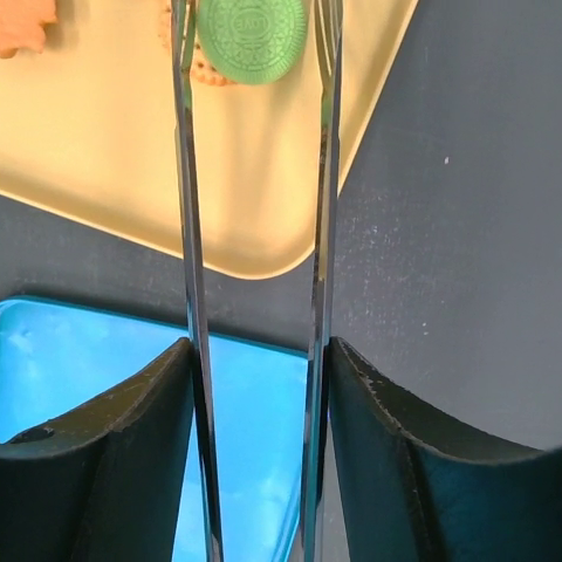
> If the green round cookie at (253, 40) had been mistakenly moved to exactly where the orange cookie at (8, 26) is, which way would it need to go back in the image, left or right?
Right
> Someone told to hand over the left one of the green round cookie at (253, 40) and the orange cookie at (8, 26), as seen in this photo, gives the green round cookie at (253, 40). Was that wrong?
Yes
